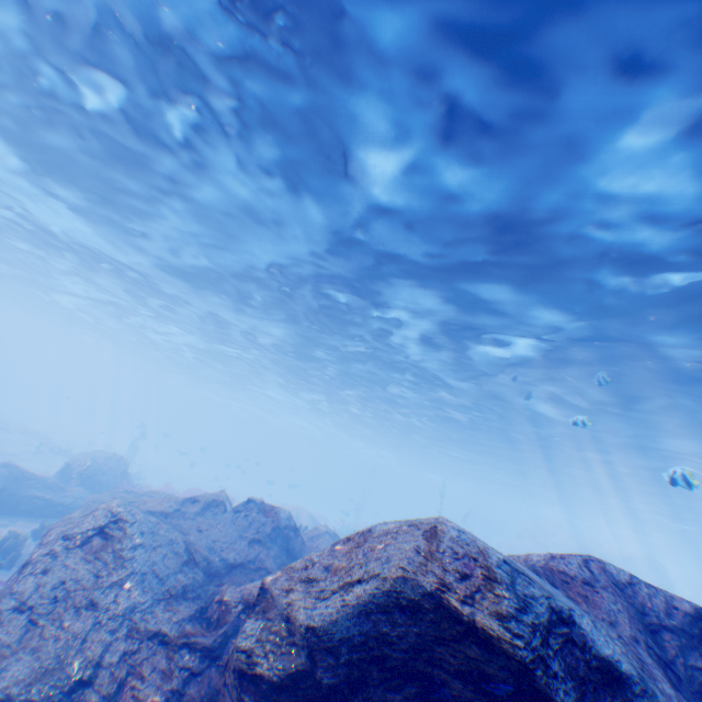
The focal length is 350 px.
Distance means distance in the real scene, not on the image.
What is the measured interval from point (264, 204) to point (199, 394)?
70.2 meters

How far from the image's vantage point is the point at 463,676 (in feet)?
10.5

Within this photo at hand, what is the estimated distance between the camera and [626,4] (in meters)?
5.03

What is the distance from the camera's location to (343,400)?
3366cm

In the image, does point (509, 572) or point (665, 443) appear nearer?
point (509, 572)

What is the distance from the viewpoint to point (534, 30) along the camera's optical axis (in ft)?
18.4

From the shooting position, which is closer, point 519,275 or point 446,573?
point 446,573

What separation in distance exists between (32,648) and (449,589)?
616cm

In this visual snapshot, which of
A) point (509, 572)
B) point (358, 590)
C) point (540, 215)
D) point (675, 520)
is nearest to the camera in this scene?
point (509, 572)

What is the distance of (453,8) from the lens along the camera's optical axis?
18.7ft

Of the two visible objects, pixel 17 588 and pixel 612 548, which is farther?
pixel 612 548

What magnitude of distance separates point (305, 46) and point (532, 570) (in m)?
9.70

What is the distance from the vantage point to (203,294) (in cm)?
2100

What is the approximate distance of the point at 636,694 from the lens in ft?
9.69

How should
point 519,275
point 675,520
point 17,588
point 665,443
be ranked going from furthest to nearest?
point 675,520
point 665,443
point 519,275
point 17,588

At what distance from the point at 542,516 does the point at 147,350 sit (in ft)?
225

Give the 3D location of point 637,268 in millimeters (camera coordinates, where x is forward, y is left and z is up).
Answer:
(8953, -7316, 2112)

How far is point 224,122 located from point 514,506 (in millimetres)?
70650

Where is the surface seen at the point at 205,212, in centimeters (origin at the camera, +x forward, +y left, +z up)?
(1323, 548, 523)

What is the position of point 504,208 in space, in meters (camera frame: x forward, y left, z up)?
(8.73, -3.80, 3.53)

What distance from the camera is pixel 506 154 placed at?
7.50m

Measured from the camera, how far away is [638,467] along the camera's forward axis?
2236cm

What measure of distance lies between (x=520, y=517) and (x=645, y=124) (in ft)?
285
